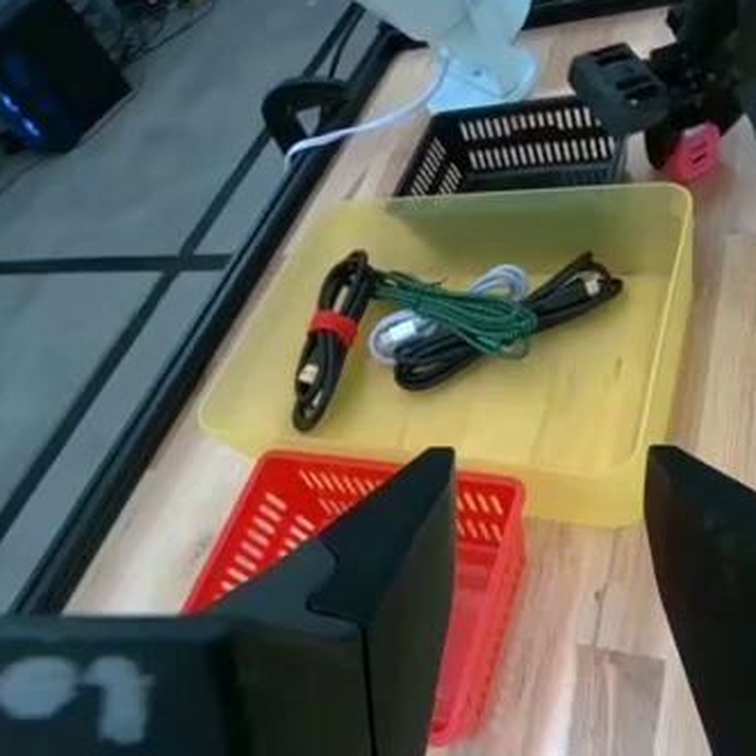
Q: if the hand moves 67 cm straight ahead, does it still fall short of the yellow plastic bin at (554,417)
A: No.
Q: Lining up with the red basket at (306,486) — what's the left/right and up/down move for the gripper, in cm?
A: 10.9 cm left / 14.6 cm down.
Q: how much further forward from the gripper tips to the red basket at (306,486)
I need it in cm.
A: 24.8 cm.
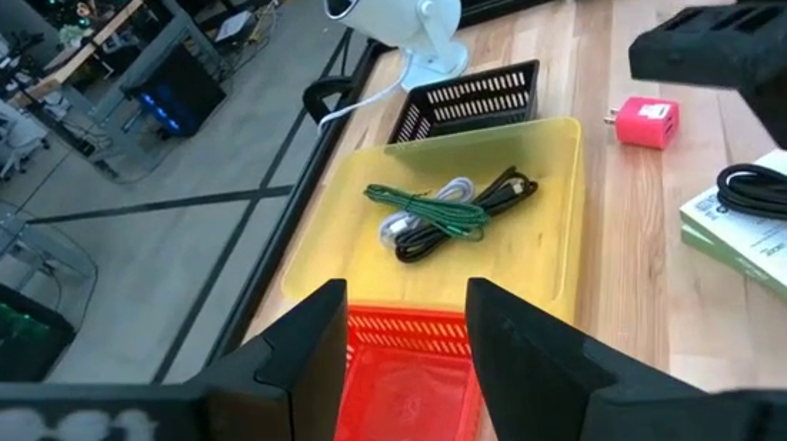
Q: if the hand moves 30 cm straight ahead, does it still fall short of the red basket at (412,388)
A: No.
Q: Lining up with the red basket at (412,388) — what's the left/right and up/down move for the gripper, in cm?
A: 2.4 cm right / 19.9 cm down.
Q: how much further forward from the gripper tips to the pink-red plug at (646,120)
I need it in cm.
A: 29.8 cm.
